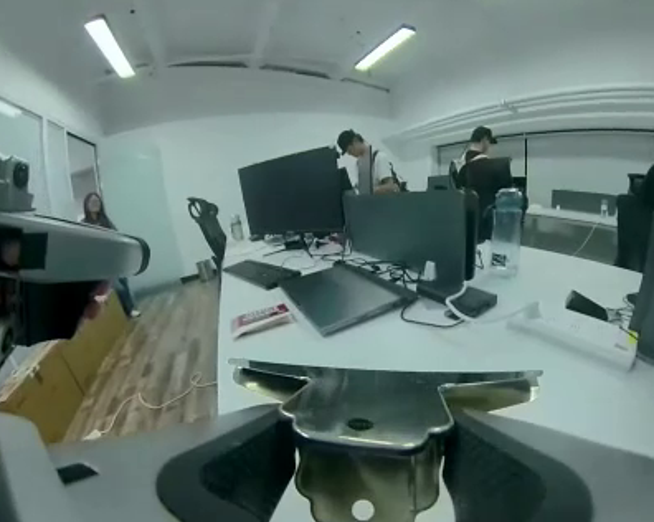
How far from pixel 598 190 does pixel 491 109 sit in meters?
1.666

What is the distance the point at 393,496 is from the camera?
0.067m

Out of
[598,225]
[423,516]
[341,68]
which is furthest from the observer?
[341,68]

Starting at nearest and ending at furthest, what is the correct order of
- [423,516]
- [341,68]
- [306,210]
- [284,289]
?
[423,516], [284,289], [306,210], [341,68]

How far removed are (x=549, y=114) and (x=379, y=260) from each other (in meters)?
3.194

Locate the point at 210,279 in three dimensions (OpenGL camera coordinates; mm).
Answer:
(-1832, -271, -3858)

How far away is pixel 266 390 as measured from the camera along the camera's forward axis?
5.33 inches

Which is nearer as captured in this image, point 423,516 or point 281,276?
point 423,516

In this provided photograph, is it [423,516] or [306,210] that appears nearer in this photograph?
[423,516]

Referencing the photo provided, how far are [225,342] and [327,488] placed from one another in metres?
0.495

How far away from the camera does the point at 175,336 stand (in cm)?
220.9

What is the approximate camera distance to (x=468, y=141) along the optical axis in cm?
355.4

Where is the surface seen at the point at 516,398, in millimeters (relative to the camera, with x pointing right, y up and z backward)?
(100, -74, -97)

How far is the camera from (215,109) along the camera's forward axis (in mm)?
3677

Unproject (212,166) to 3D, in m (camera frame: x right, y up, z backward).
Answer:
(-1.829, 1.494, -3.818)

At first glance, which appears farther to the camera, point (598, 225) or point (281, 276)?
point (598, 225)

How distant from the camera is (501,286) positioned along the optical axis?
55.4cm

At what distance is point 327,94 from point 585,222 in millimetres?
4460

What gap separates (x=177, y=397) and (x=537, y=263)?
79.70 inches

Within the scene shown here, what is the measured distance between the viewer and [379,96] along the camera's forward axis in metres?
4.550

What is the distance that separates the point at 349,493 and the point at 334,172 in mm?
1030

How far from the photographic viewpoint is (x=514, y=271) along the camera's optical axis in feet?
1.900

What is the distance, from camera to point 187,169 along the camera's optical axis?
12.108 feet
